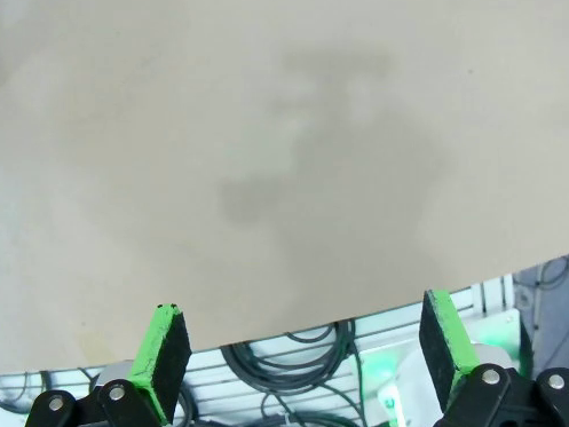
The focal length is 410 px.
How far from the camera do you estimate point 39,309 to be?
1.274ft

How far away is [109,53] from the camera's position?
0.31 m

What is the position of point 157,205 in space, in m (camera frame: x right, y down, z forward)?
(-0.108, -0.007, 0.342)

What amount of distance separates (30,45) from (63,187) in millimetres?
137

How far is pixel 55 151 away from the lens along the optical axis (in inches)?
13.18

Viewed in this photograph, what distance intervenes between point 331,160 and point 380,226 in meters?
0.07

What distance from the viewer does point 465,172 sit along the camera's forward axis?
31.4 cm

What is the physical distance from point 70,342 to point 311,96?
0.35 m

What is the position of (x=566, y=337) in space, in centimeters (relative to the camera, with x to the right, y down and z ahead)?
(113.2, 50.2, 135.5)

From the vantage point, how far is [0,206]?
35.6cm

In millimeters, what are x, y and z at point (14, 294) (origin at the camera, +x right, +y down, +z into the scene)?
(-299, 89, 386)

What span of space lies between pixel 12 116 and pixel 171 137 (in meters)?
0.17

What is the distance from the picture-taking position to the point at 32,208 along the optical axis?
354mm

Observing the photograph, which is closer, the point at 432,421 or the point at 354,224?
the point at 354,224

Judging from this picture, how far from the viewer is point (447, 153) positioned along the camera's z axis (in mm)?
311

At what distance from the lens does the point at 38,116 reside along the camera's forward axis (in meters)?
0.33

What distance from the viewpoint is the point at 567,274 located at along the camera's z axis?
1275 millimetres

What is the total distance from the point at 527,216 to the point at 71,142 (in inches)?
15.96

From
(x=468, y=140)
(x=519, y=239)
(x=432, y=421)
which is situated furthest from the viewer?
(x=432, y=421)

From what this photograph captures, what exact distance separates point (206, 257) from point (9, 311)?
0.862 ft

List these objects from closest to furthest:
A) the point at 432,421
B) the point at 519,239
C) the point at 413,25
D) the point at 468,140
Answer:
the point at 413,25 → the point at 468,140 → the point at 519,239 → the point at 432,421

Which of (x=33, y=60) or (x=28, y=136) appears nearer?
(x=33, y=60)
